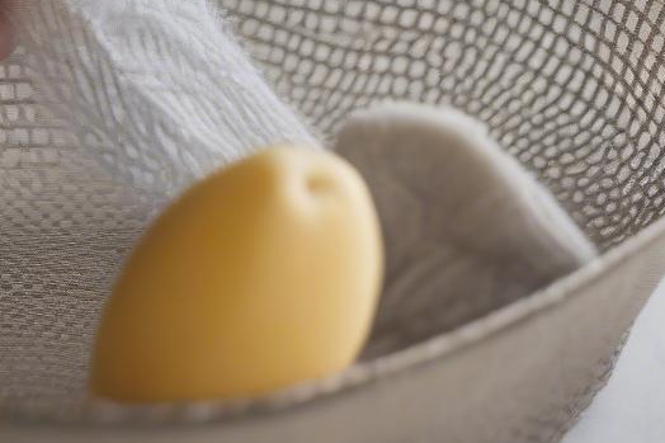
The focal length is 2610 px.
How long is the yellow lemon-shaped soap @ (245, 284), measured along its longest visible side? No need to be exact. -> about 8 cm
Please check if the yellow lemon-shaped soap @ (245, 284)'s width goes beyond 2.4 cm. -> yes
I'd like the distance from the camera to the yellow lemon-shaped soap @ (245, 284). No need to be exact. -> about 65 cm
